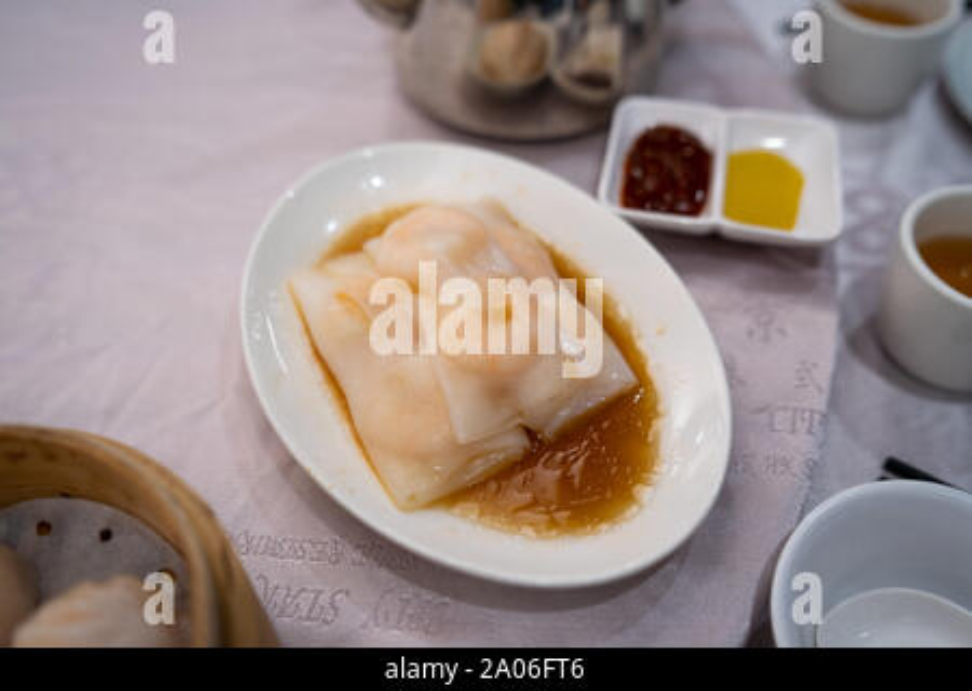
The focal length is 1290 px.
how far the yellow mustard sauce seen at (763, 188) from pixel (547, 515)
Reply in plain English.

Approximately 22.7 cm.

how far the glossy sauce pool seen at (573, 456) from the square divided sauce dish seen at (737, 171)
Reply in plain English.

Approximately 19.8 cm.

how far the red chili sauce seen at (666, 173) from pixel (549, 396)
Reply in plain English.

Approximately 16.9 cm.

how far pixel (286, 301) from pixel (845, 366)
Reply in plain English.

Approximately 26.5 cm.

